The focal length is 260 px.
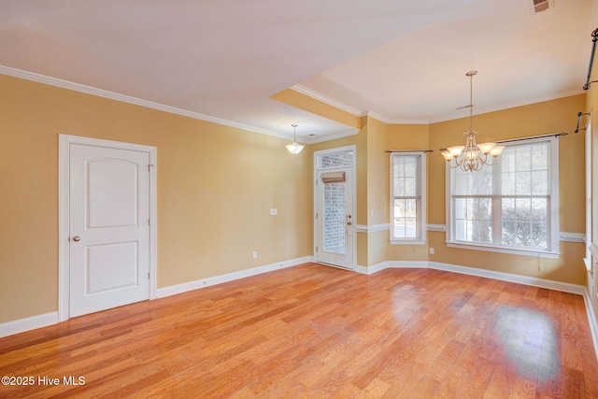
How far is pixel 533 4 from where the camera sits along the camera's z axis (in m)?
2.15

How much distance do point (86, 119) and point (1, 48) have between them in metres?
0.93

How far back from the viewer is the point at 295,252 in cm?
564

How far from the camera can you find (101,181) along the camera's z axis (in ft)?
10.8

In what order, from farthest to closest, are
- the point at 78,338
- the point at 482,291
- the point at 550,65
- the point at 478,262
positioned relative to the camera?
the point at 478,262 > the point at 482,291 > the point at 550,65 > the point at 78,338

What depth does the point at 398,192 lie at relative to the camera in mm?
5371

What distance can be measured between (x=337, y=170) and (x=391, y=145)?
123 cm

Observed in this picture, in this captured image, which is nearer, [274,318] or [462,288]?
[274,318]

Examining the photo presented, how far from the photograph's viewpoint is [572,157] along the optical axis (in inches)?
151

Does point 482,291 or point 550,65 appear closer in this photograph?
point 550,65

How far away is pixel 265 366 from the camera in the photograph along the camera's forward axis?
2197mm

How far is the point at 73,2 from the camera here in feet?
6.00

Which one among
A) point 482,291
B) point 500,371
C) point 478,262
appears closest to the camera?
point 500,371

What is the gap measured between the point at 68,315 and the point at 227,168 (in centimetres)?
281

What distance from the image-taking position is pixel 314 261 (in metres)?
5.86

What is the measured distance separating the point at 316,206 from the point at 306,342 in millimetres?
3503

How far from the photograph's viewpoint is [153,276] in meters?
3.69

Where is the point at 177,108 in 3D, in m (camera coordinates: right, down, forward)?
(-1.82, -1.35, 3.88)

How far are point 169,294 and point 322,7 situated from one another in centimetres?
398

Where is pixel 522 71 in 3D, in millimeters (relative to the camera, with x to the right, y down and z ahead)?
(2826, -1616, 3281)

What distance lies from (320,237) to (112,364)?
4126 millimetres

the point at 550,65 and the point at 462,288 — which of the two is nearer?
the point at 550,65

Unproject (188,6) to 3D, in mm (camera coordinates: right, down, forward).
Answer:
(-798, -1395, 1874)
